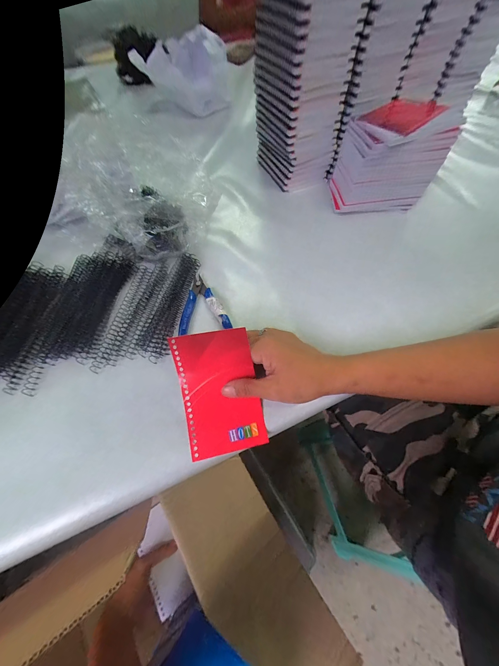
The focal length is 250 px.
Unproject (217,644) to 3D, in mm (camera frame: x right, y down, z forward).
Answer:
(-34, 335, 266)

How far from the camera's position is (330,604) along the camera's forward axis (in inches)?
29.91

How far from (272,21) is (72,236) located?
1.312 ft

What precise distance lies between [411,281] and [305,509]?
87.8 centimetres

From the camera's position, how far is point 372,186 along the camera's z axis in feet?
1.274

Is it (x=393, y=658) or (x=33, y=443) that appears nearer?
(x=33, y=443)

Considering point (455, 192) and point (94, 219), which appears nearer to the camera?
point (94, 219)

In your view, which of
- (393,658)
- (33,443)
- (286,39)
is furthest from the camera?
(393,658)

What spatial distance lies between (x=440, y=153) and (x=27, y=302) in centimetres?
60.6

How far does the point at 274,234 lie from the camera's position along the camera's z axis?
1.339ft

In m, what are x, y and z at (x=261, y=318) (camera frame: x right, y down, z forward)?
(0.016, -0.019, 0.334)

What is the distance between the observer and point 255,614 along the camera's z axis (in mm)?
299

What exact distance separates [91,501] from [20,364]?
181 mm

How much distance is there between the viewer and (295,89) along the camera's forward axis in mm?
339

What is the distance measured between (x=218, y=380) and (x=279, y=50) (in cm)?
44.1

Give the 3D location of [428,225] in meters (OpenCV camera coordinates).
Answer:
(0.315, -0.189, 0.437)

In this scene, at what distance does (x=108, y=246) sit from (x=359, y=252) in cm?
37.6

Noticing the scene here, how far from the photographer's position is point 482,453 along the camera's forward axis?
12.42 inches

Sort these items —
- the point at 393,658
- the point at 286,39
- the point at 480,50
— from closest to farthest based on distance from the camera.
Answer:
the point at 286,39 → the point at 480,50 → the point at 393,658

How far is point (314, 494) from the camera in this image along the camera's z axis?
36.31 inches

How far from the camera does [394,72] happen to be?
1.208 feet

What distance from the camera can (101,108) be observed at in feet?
2.133

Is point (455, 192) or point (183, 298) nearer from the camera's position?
point (183, 298)
